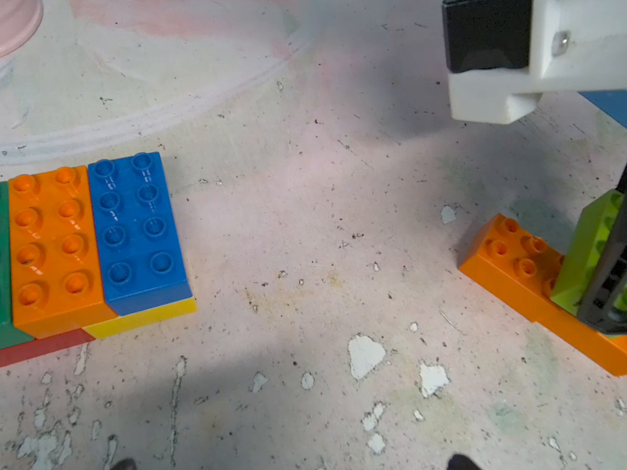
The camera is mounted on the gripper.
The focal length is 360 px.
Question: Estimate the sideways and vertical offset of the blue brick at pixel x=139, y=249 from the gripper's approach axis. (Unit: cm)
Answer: Left: 6.3cm; up: 2.2cm

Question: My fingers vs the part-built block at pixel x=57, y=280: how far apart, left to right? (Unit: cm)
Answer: Left: 9.2cm

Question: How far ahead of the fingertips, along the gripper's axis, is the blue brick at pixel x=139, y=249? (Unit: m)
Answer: 0.073m

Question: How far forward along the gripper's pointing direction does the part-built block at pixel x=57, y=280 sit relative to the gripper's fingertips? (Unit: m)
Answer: 0.060m

